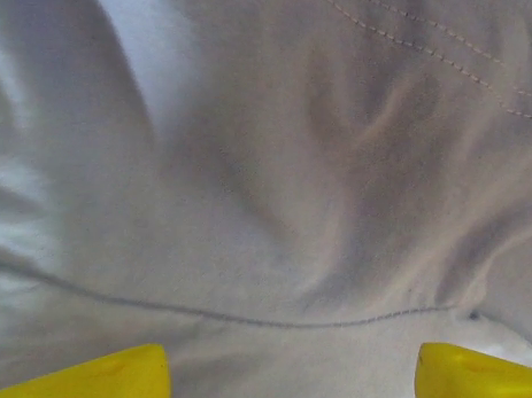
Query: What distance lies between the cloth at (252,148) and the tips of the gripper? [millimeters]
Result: 56
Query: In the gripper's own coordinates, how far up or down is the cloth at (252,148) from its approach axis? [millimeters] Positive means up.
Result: 32
